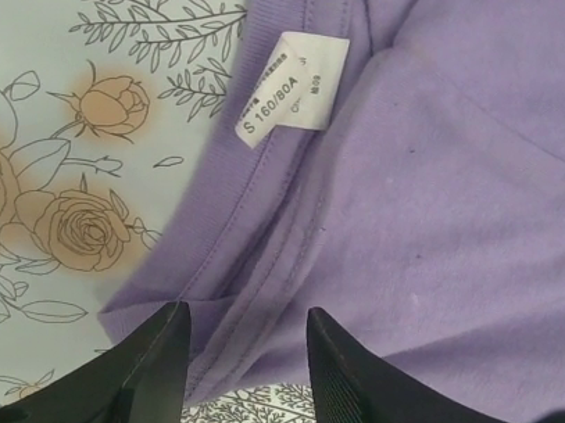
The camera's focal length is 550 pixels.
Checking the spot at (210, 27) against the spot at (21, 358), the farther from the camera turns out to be the spot at (21, 358).
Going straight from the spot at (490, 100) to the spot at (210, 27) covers 7.7 centimeters.
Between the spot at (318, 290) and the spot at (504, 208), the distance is 5.8 centimeters.
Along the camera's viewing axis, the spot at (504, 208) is 16.0 centimeters out.
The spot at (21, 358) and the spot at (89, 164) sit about 7.3 centimeters from each other.
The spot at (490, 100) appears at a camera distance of 15.0 centimeters.
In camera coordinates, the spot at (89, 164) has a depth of 15.6 centimeters.
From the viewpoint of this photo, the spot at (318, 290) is 16.5 centimeters away.
